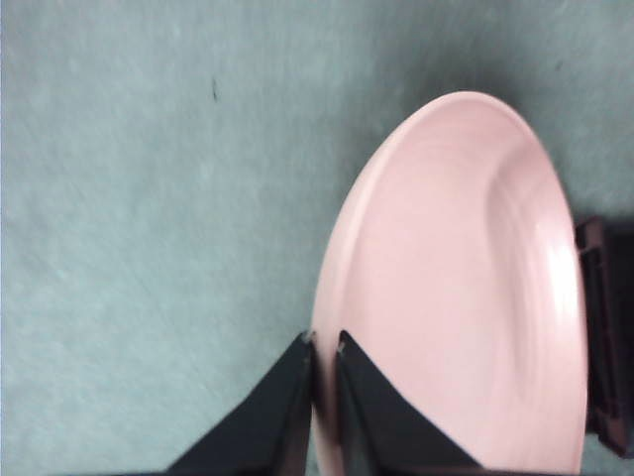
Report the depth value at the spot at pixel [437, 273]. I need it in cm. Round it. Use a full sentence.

The distance between the lens and the spot at pixel [437, 273] is 20cm.

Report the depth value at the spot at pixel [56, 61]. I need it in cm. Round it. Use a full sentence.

The distance between the lens and the spot at pixel [56, 61] is 36cm.

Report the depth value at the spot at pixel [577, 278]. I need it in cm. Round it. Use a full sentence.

The distance between the lens and the spot at pixel [577, 278] is 25cm.

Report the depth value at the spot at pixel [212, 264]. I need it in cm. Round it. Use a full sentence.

The distance between the lens and the spot at pixel [212, 264] is 32cm.

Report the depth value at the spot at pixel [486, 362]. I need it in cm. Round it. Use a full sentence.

The distance between the lens and the spot at pixel [486, 362] is 22cm.

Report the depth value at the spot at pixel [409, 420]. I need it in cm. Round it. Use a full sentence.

The distance between the lens and the spot at pixel [409, 420] is 8cm.

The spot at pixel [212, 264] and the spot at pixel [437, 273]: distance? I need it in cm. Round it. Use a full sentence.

Measured point to point, the spot at pixel [212, 264] and the spot at pixel [437, 273] are 17cm apart.

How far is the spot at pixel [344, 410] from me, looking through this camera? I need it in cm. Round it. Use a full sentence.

Seen from the camera, the spot at pixel [344, 410] lies at a depth of 10cm.

